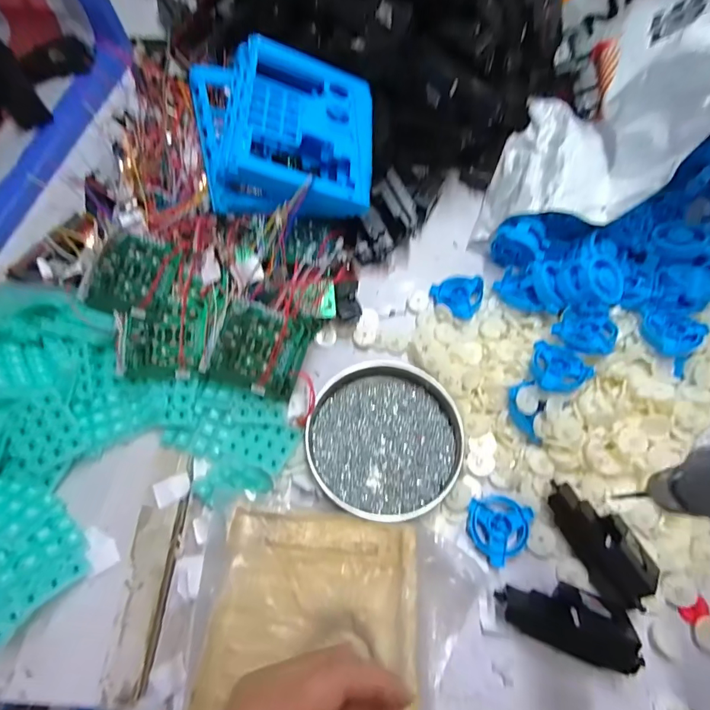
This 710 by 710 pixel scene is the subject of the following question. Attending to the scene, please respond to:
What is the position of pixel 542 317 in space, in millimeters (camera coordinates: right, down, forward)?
(190, -38, 421)

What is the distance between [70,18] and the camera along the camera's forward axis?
542 millimetres

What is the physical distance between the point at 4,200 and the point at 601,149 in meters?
0.649

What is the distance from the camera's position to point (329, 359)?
42.1 cm

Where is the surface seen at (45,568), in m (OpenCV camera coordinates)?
(-0.229, 0.158, 0.308)

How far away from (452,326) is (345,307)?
112mm

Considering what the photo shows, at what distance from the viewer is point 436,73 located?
439 mm

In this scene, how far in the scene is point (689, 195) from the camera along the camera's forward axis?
17.70 inches

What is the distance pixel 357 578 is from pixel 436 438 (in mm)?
134

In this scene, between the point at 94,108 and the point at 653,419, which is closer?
the point at 653,419

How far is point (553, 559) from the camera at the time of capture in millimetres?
345

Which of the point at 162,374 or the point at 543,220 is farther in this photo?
the point at 543,220

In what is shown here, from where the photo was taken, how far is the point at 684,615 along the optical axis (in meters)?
0.332

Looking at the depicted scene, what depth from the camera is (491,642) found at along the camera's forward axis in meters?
0.323

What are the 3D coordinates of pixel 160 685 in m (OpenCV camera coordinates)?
(-0.142, 0.241, 0.304)

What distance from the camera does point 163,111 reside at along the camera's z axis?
0.423 m

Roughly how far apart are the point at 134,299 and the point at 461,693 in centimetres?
41.2

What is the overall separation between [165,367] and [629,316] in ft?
1.428

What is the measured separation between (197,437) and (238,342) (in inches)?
3.66

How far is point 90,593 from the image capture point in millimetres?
321

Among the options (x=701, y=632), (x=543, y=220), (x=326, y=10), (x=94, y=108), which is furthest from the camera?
(x=94, y=108)

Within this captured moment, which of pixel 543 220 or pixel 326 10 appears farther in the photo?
pixel 326 10

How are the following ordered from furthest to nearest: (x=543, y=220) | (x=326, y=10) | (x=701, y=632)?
(x=326, y=10)
(x=543, y=220)
(x=701, y=632)
